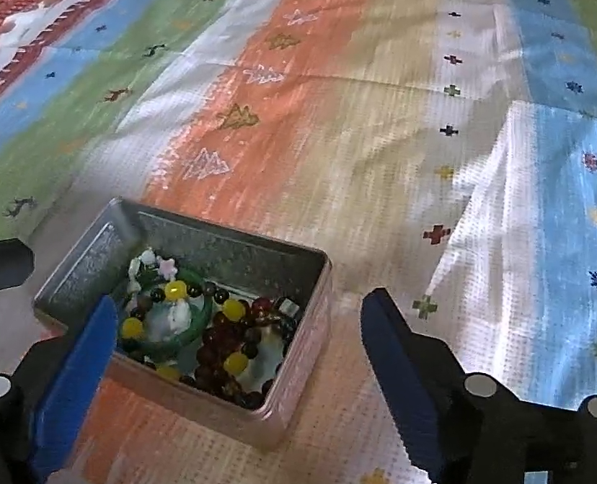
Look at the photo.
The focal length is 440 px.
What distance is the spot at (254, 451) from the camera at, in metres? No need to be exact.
0.22 metres.

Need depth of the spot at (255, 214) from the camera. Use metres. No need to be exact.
0.32 metres.

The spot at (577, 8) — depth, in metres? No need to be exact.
0.50 metres.

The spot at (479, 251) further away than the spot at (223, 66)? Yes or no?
No.

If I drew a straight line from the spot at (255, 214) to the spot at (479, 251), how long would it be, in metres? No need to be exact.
0.16 metres.

